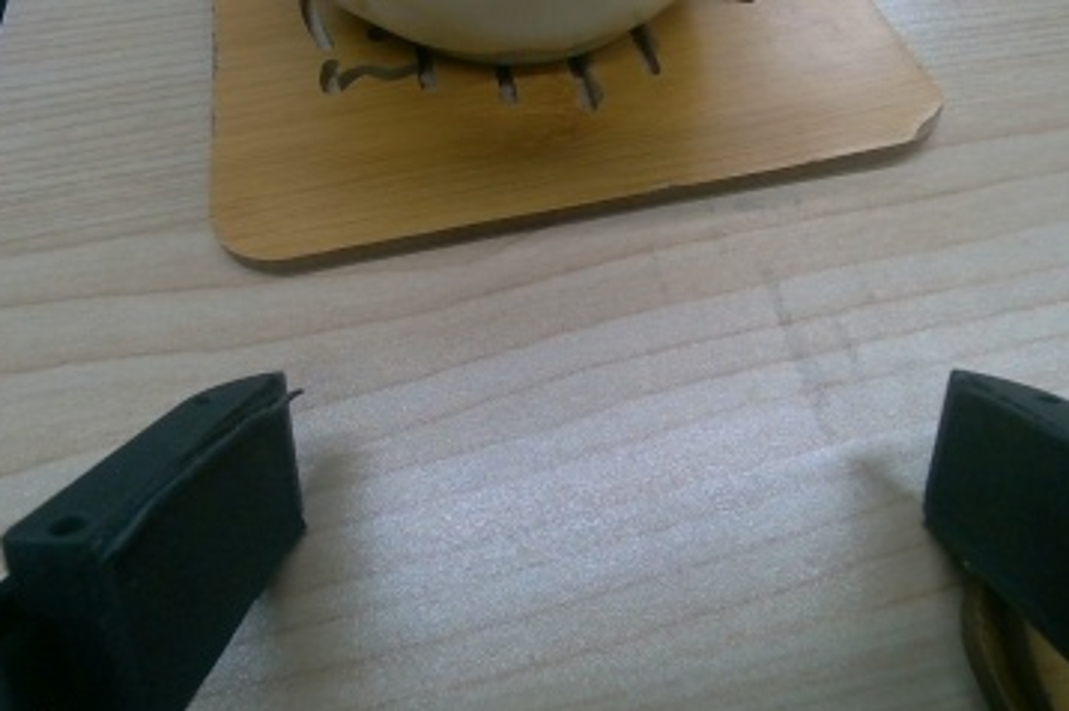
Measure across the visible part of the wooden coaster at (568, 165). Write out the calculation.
Real span ≈ 13.8 cm
Edge pixels: (213, 131), (918, 131)
Span in pixels = 918 - 213 = 705 px
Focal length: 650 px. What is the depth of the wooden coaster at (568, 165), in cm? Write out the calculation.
Distance = focal length * real span / span in pixels = 650 * 13.8 / 705 = 12.7 cm
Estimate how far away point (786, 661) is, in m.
0.087
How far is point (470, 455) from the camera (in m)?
0.101
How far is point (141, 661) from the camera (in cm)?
5.8
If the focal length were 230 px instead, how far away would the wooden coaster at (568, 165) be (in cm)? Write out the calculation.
Distance = focal length * real span / span in pixels = 230 * 13.8 / 705 = 4.5 cm
